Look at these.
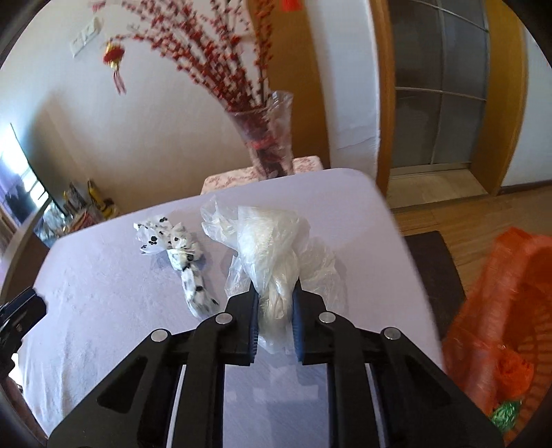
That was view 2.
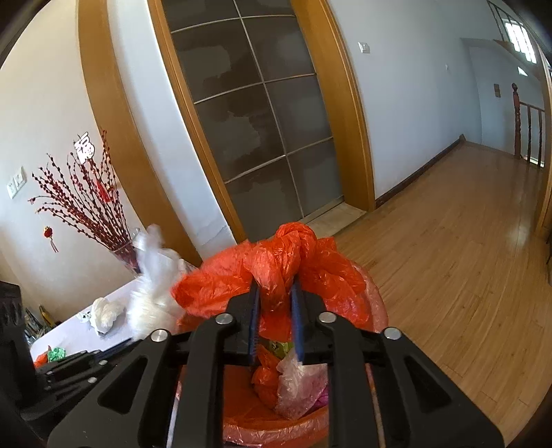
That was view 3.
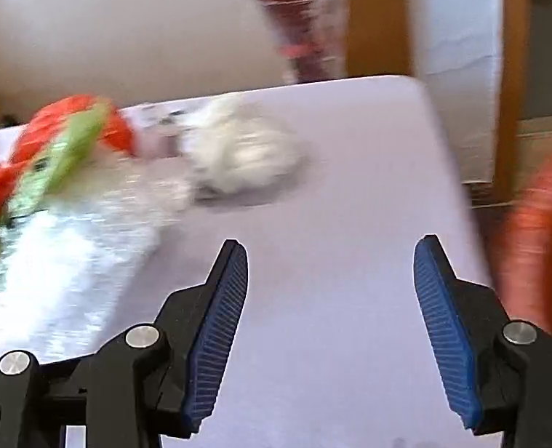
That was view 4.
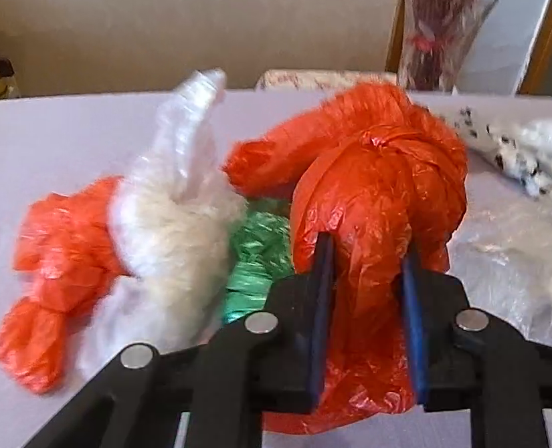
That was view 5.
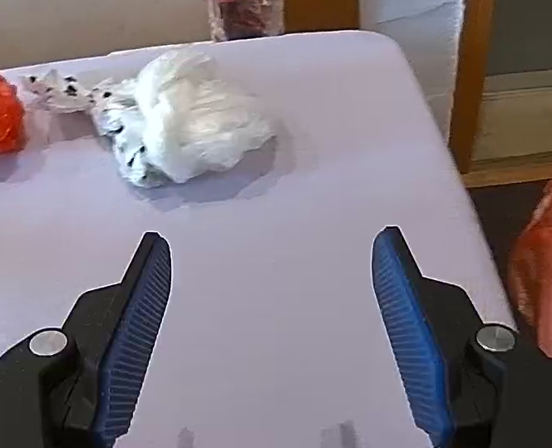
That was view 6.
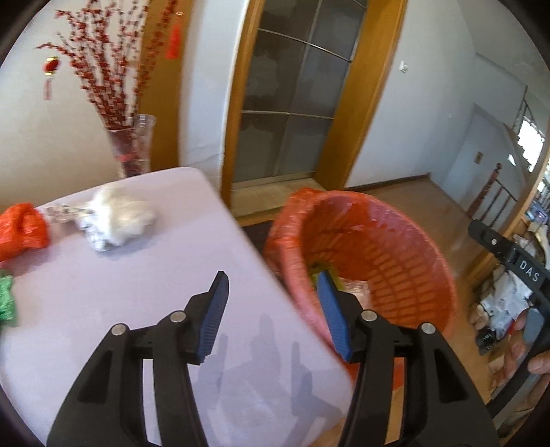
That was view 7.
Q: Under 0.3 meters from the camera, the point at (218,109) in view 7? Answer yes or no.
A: No.
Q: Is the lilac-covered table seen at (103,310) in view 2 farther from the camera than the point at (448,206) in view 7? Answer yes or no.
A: No.
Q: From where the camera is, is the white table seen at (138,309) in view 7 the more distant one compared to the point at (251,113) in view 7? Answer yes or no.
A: No.
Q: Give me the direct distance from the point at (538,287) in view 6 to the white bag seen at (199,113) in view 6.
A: About 0.184 meters.
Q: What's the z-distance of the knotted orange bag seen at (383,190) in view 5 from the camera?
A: About 0.114 meters.
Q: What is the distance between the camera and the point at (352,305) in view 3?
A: About 0.116 meters.
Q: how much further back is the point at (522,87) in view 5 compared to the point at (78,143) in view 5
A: About 0.565 meters.
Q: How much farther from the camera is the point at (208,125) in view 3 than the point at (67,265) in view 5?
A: 0.888 meters.
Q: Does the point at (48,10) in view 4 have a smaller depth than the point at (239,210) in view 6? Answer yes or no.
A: No.
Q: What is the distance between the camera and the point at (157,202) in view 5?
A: About 0.198 meters.
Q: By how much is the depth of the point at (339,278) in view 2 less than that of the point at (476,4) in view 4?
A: 0.618 meters.
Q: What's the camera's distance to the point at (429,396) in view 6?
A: About 0.079 meters.
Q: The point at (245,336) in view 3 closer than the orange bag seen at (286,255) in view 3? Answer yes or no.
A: Yes.
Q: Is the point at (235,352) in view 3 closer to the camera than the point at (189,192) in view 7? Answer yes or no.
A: Yes.
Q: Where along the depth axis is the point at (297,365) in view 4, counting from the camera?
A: About 0.216 meters.
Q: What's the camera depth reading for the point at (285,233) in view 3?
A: About 0.133 meters.
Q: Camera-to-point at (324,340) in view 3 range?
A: About 0.067 meters.
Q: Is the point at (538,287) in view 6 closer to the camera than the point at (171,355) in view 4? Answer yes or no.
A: No.
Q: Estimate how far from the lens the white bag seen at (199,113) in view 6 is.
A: About 0.253 meters.
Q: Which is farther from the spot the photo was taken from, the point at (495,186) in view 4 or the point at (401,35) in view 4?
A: The point at (495,186) in view 4.
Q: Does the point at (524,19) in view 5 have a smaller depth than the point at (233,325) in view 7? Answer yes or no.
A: No.
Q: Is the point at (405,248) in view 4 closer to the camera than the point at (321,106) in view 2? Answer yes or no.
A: Yes.
